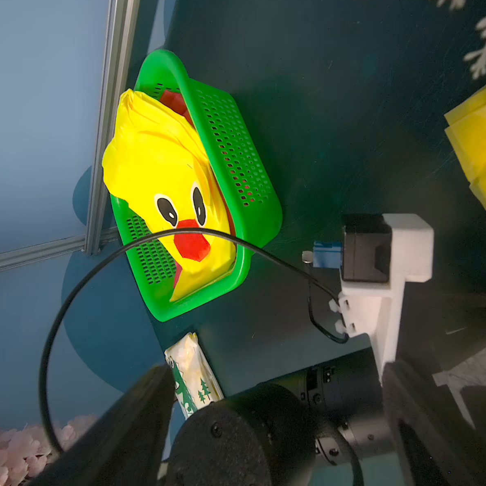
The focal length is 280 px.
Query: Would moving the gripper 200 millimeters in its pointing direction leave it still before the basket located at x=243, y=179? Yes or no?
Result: yes
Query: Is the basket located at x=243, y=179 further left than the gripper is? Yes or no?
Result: yes
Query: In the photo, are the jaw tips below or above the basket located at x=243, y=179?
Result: below
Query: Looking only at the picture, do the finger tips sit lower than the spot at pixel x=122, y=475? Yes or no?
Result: no
